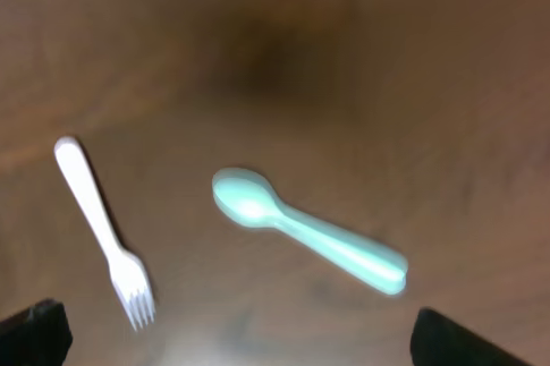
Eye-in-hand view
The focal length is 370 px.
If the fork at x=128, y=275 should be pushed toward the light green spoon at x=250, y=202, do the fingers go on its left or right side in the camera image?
Left.
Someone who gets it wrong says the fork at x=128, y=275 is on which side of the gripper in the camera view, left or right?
Right.
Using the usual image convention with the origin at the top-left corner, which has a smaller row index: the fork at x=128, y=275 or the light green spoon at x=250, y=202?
The light green spoon.
